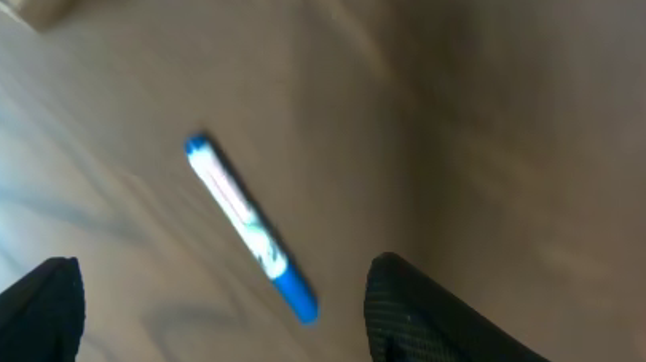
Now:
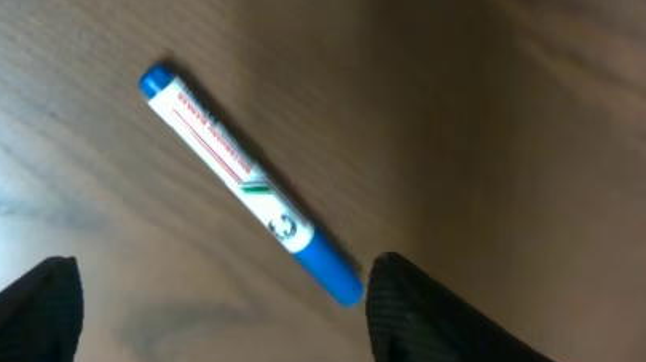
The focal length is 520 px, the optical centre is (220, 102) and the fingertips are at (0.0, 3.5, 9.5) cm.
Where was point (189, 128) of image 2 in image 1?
[212, 179]
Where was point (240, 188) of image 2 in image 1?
[241, 227]
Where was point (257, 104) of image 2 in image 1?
[261, 171]
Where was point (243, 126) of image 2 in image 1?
[248, 184]
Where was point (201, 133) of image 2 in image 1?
[220, 184]
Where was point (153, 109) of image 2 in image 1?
[190, 163]
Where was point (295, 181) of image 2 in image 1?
[279, 227]
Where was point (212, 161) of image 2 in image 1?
[225, 205]
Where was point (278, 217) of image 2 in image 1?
[265, 251]
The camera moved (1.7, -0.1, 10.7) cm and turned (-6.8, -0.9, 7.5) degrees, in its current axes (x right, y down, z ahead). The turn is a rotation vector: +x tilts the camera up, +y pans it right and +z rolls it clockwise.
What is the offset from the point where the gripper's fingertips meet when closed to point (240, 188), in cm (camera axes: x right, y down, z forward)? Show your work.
Match in image 1: (241, 227)
Lens distortion: small
With the camera's turn undone = (241, 227) rotated by (6.8, 0.9, -7.5) degrees = (260, 159)
Disparity in y = 159 - 188 = -29 px
Pixels from centre = 159 - 102 = 57 px
Depth = (focal length * move down - pixels from centre * move ahead) / disparity = (520 * (-0.1) - 57 * 10.7) / (-29) = (-52 - 609.9) / (-29) = -661.9 / (-29) = 22.8 cm
Right of the camera = (x - centre x) * depth / focal length = (240 - 220) * 22.8 / 520 = 0.9 cm
Down from the camera = (y - centre y) * depth / focal length = (188 - 102) * 22.8 / 520 = 3.8 cm
Offset = (right, down, depth) - fingertips = (0.9, 3.8, 22.8) - (0.0, 3.5, 9.5) = (0.9, 0.3, 13.3) cm
Between the fingers? no
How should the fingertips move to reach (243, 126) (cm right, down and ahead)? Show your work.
Match in image 1: (248, 184)
Lens distortion: small
With the camera's turn undone = (248, 184) rotated by (6.8, 0.9, -7.5) degrees = (262, 117)
Disparity in x = 262 - 243 = 19 px
Pixels from centre = 262 - 220 = 42 px
Depth = (focal length * move right - pixels from centre * move ahead) / disparity = (520 * 1.7 - 42 * 10.7) / 19 = (884 - 449.4) / 19 = 434.6 / 19 = 22.9 cm
Right of the camera = (x - centre x) * depth / focal length = (243 - 220) * 22.9 / 520 = 1.0 cm
Down from the camera = (y - centre y) * depth / focal length = (126 - 102) * 22.9 / 520 = 1.1 cm
Offset = (right, down, depth) - fingertips = (1.0, 1.1, 22.9) - (0.0, 3.5, 9.5) = (1.0, -2.4, 13.4) cm
Between the fingers? no
